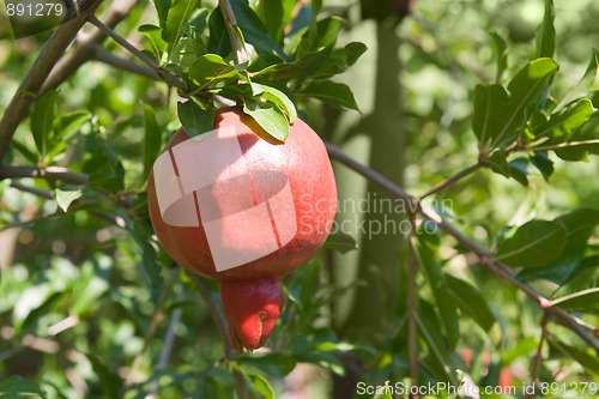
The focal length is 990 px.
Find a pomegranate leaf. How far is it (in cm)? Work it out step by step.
Position in the image: (533, 245)
Endpoints: (495, 259), (567, 233)
Span in the image = √((567 - 495)² + (259 - 233)²) = 77 px
Actual span ≈ 4.1 cm
Depth = focal length × actual span / span in the image = 990 × 4.1 / 77 = 52.7 cm
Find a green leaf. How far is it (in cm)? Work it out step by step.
Position in the image: (441, 296)
Endpoints: (421, 243), (454, 348)
Span in the image = √((454 - 421)² + (348 - 243)²) = 110 px
Actual span ≈ 6.1 cm
Depth = focal length × actual span / span in the image = 990 × 6.1 / 110 = 54.9 cm
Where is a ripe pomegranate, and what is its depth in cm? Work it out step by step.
Position in the image: (243, 213)
Endpoints: (234, 108), (255, 348)
Span in the image = √((255 - 234)² + (348 - 108)²) = 241 px
Actual span ≈ 10.3 cm
Depth = focal length × actual span / span in the image = 990 × 10.3 / 241 = 42.3 cm
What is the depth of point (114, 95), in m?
0.82
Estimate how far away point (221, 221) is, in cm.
42.1
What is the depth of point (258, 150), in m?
0.42
